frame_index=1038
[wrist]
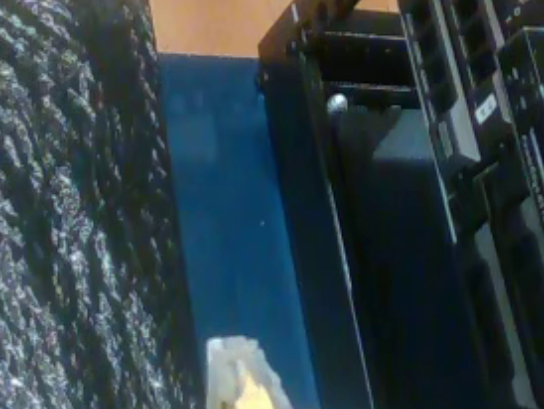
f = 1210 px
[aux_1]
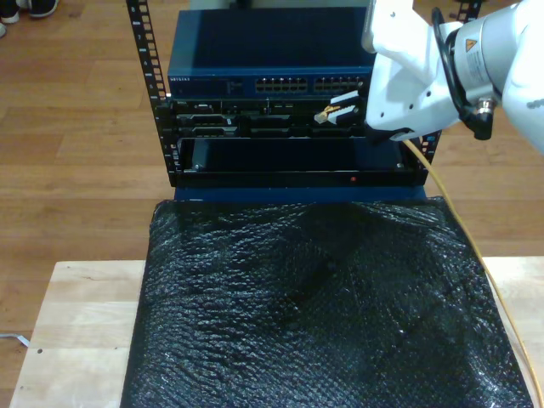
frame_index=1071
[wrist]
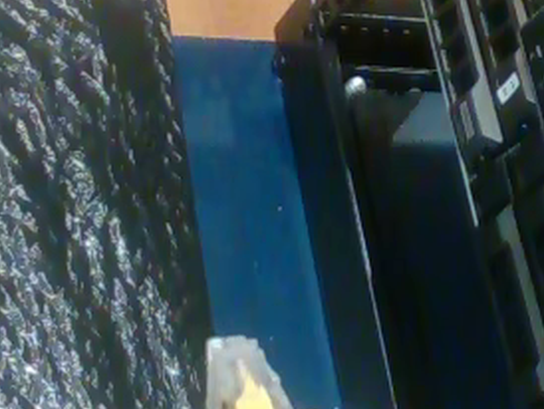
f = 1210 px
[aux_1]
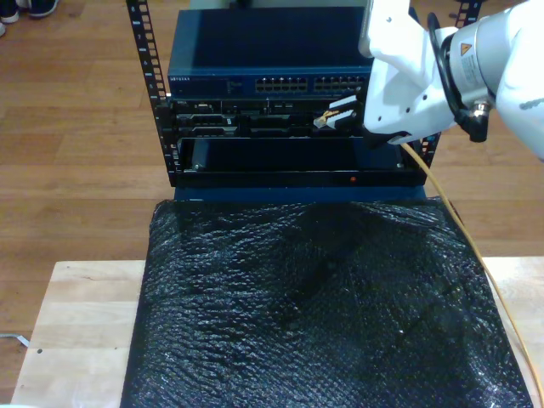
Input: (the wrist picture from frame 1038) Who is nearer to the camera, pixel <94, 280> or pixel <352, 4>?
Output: pixel <94, 280>
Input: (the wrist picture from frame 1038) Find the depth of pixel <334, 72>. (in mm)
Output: about 622 mm
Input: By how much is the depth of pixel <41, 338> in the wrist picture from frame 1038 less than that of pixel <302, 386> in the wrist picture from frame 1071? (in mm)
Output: 84 mm
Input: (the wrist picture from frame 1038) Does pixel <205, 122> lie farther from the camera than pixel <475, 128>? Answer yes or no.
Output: yes
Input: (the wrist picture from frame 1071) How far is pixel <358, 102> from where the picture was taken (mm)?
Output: about 598 mm
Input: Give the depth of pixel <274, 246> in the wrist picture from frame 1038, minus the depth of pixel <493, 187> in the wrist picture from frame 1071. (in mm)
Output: 157 mm
